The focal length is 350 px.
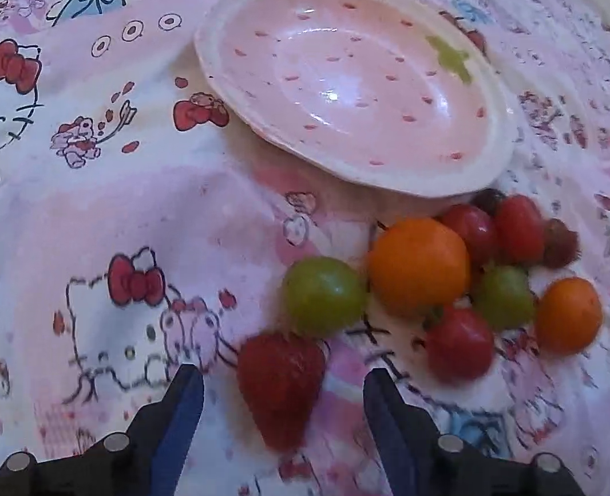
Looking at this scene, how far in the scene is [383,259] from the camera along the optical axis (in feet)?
0.466

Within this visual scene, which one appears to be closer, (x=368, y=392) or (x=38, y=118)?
(x=368, y=392)

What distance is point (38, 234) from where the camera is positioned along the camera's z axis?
0.112 meters

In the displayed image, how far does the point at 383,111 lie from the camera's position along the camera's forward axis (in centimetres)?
19.9

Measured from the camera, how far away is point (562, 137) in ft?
0.758

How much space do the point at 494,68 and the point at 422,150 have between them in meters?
0.136

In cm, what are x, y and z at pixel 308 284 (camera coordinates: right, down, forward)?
(0.1, 1.4, 13.0)

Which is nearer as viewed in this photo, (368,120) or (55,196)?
(55,196)

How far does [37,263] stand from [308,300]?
109mm

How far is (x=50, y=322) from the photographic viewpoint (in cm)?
10.6

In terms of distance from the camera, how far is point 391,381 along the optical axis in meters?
0.105

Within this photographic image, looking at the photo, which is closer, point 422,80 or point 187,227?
point 187,227

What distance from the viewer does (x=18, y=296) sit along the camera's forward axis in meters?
0.104

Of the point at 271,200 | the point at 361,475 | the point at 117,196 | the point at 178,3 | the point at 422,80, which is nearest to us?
the point at 361,475

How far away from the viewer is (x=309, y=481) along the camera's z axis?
10.0cm

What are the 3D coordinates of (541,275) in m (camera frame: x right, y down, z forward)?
(0.141, 0.013, 0.176)

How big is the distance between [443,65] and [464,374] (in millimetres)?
214

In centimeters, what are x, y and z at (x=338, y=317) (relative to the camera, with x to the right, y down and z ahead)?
(1.3, 2.6, 13.2)

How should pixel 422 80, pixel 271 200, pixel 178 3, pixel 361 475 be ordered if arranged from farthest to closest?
pixel 422 80
pixel 178 3
pixel 271 200
pixel 361 475

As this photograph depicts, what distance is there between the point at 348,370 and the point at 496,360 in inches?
2.95

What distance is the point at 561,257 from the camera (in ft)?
0.556

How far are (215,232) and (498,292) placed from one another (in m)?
0.129

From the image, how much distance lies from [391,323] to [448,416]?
0.157ft
